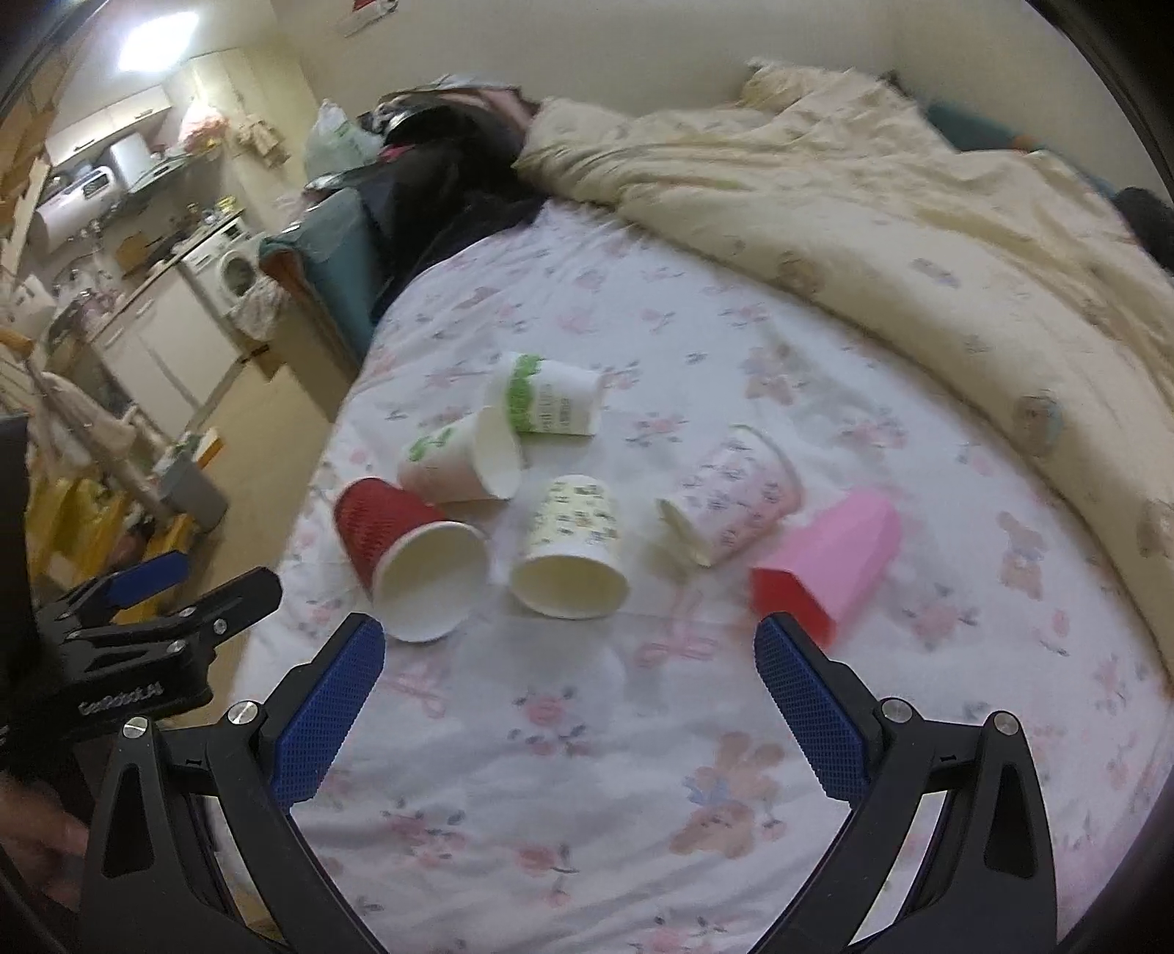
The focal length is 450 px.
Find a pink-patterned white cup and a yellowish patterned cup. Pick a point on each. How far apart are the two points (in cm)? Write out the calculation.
Pink-patterned white cup: pixel (734, 500), depth ≈ 24.3 cm
Yellowish patterned cup: pixel (577, 544), depth ≈ 24.1 cm
Offset across the image ≈ 9.2 cm
Depth offset = 24.3 − 24.1 = 0.2 cm
Total distance = √(offset across the image² + depth offset²) = √(9.2² + 0.2²) = 9.2 cm
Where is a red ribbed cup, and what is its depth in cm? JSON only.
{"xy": [389, 529], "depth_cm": 25.7}
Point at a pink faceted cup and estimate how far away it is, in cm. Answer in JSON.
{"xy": [837, 558], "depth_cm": 20.3}
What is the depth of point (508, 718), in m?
0.246
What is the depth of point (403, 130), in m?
0.805
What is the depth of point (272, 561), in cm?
104.7
